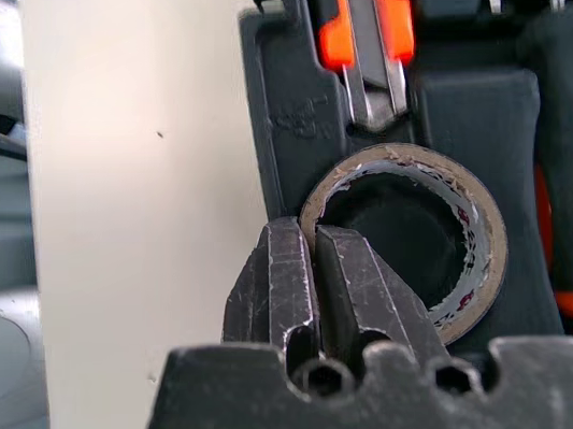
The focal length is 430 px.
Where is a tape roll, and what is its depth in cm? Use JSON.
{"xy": [429, 170], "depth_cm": 10.3}
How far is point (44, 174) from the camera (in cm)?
13.9
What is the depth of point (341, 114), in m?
0.115
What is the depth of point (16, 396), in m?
0.264
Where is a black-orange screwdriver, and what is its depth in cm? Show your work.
Location: (362, 4)
Edge pixels: (320, 51), (414, 41)
Span in pixels = √((414 − 320)² + (51 − 41)²) = 95 px
Physical span ≈ 2.6 cm
Depth = focal length × physical span / span in pixels = 430 × 2.6 / 95 = 11.8 cm
